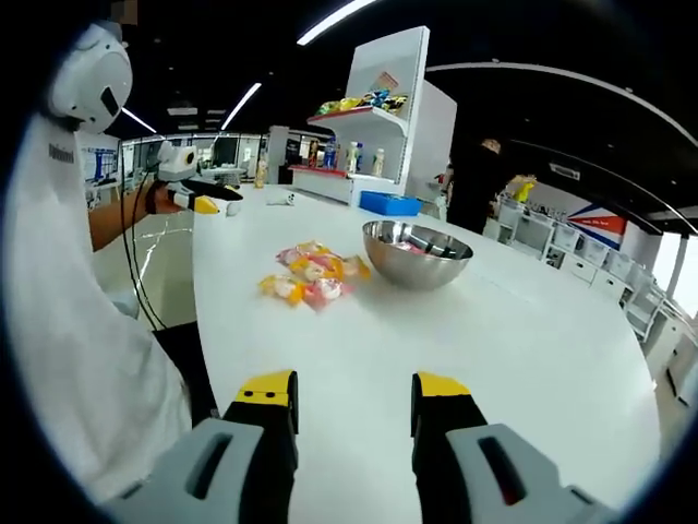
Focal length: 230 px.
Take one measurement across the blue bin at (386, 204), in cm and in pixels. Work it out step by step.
Physical size ≈ 31.7 cm
Edges: (359, 199), (419, 210)
Size in the image = √((419 - 359)² + (210 - 199)²) = 61 px
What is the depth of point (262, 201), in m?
1.000
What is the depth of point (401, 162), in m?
1.232
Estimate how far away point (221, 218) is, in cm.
64.3
